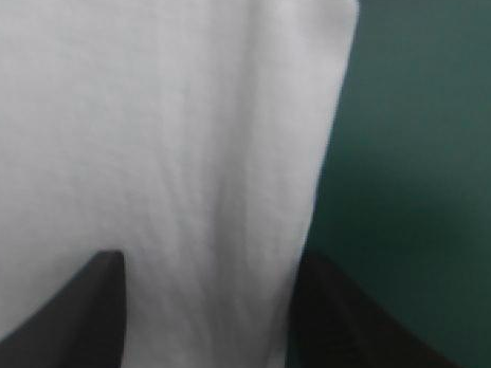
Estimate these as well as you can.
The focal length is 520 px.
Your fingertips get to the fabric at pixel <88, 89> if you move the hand 0.027 m to the left, 0.046 m up and 0.010 m forward.
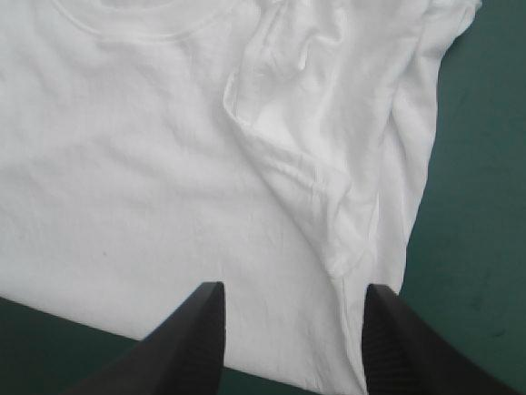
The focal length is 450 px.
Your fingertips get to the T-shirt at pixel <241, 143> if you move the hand 0.034 m to the left, 0.001 m up and 0.189 m forward.
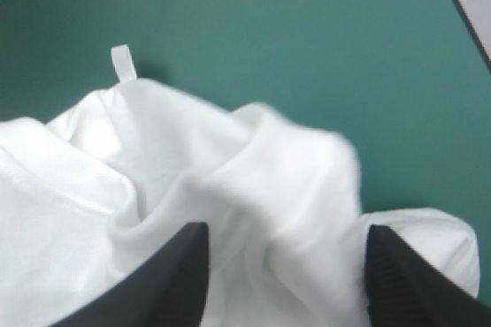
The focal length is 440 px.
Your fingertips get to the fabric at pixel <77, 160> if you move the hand 0.084 m to the left, 0.003 m up and 0.060 m forward.
